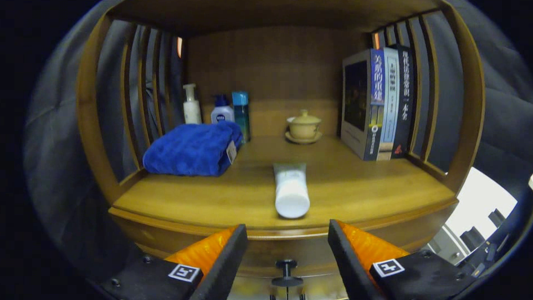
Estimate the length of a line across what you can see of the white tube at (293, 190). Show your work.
Actual span ≈ 3.7 cm
Edges: (275, 191), (307, 190)
Apparent span = √((307 − 275)² + (191 − 190)²) = 32 px
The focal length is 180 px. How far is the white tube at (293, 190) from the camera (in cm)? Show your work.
Distance from the camera = focal length × actual span / apparent span = 180 × 3.7 / 32 = 20.8 cm
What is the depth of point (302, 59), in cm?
45.5
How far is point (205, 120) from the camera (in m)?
0.522
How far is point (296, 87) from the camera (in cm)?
49.2
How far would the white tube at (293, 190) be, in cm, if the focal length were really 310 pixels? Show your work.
Distance from the camera = focal length × actual span / apparent span = 310 × 3.7 / 32 = 35.8 cm
